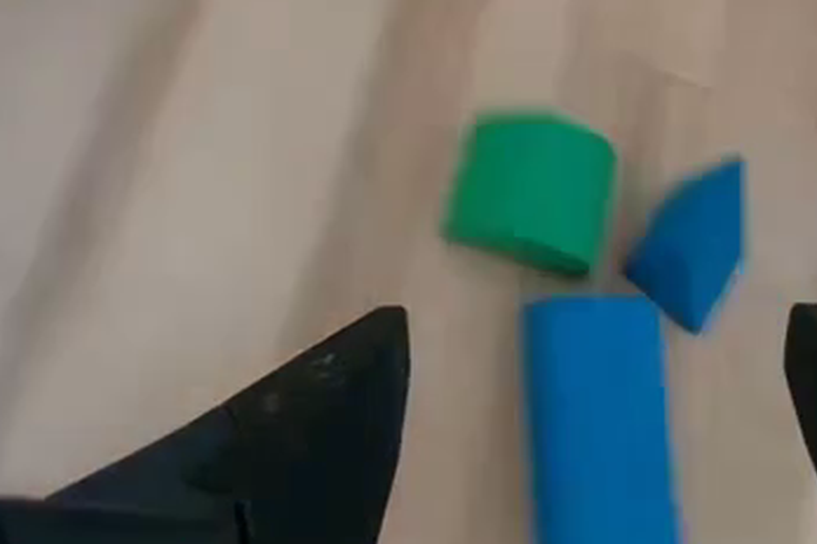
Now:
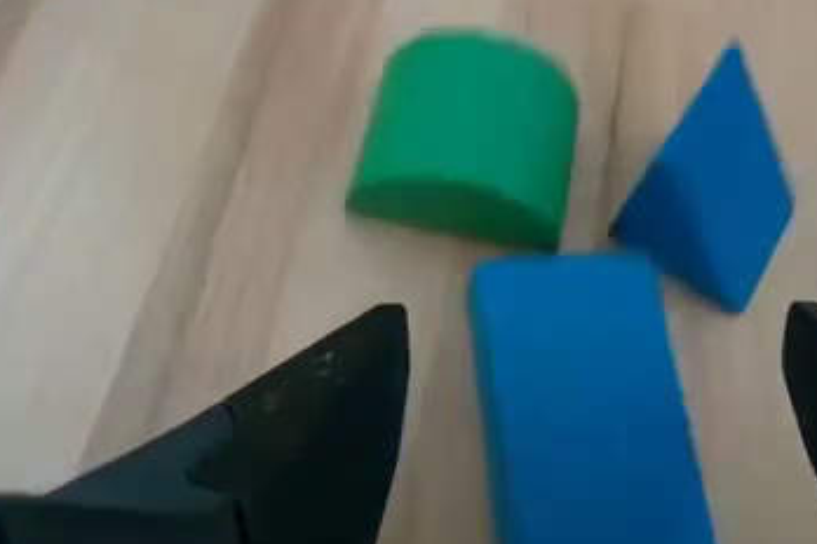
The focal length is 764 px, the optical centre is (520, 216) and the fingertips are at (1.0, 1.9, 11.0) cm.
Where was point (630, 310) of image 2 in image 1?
[636, 338]
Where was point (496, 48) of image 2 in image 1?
[564, 130]
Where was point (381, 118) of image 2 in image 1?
[472, 174]
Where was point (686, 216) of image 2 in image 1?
[679, 270]
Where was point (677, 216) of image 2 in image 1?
[673, 270]
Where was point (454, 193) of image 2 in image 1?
[522, 243]
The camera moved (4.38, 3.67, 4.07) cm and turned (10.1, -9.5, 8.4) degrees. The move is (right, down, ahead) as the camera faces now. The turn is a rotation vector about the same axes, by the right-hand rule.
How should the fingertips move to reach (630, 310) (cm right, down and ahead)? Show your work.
Match in image 1: (636, 338)
Lens distortion: small
With the camera's turn undone = (636, 338) rotated by (-10.1, 9.5, -8.4) degrees = (807, 460)
Parallax in x = 807 - 630 = 177 px
Pixels from centre = 807 - 520 = 287 px
Depth = (focal length × move right - pixels from centre × move ahead) / parallax = (764 × 4.38 - 287 × 4.07) / 177 = (3346.32 - 1168.09) / 177 = 2178.23 / 177 = 12.3 cm
Right of the camera = (x - centre x) × depth / focal length = (630 - 520) × 12.3 / 764 = 1.8 cm
Down from the camera = (y - centre y) × depth / focal length = (310 - 216) × 12.3 / 764 = 1.5 cm
Offset = (right, down, depth) - fingertips = (1.8, 1.5, 12.3) - (1.0, 1.9, 11.0) = (0.8, -0.4, 1.3) cm
Between the fingers? maybe
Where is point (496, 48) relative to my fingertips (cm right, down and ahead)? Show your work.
Match in image 1: (564, 130)
Lens distortion: small
With the camera's turn undone = (564, 130) rotated by (-10.1, 9.5, -8.4) degrees = (689, 249)
Parallax in y = 249 - 48 = 201 px
Pixels from centre = 249 - 216 = 33 px
Depth = (focal length × move down - pixels from centre × move ahead) / parallax = (764 × 3.67 - 33 × 4.07) / 201 = (2803.88 - 134.31) / 201 = 2669.57 / 201 = 13.3 cm
Right of the camera = (x - centre x) × depth / focal length = (496 - 520) × 13.3 / 764 = -0.4 cm
Down from the camera = (y - centre y) × depth / focal length = (48 - 216) × 13.3 / 764 = -2.9 cm
Offset = (right, down, depth) - fingertips = (-0.4, -2.9, 13.3) - (1.0, 1.9, 11.0) = (-1.4, -4.8, 2.3) cm
Between the fingers? no
